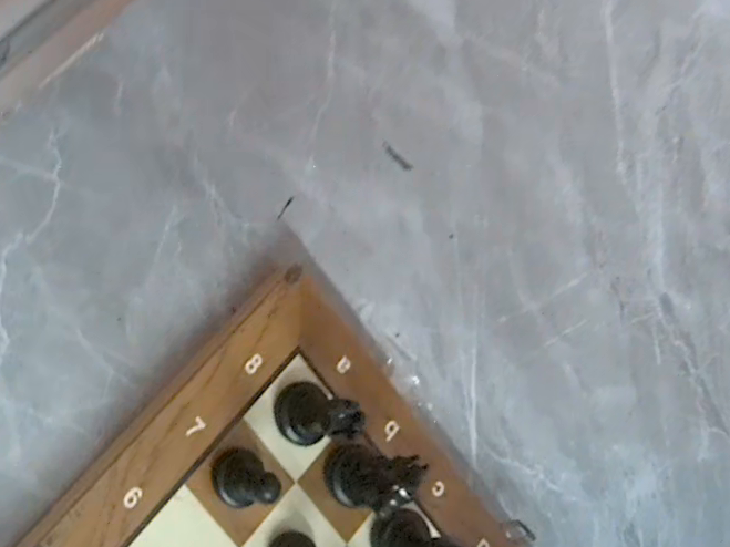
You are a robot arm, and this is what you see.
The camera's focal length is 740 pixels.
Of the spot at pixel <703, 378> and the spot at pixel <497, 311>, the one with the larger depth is the spot at pixel <703, 378>.
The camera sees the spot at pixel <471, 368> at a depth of 11.3 inches.
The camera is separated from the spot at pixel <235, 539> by 8.5 inches.
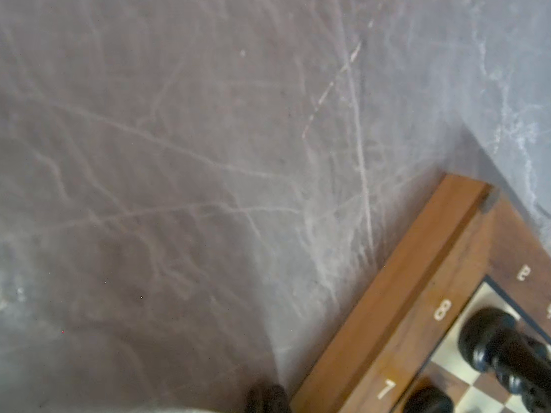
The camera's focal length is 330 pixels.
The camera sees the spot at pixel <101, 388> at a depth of 3.0 inches.
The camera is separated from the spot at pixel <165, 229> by 2.8 inches.
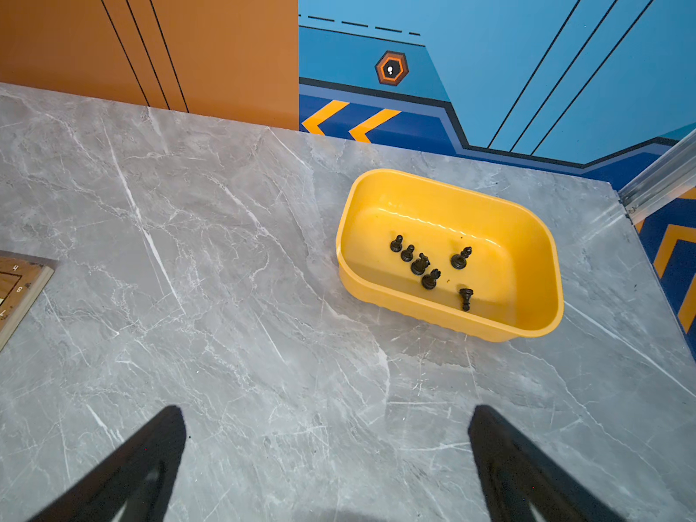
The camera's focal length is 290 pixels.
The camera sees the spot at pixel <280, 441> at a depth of 11.0 inches.
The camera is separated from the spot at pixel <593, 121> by 18.0 inches.
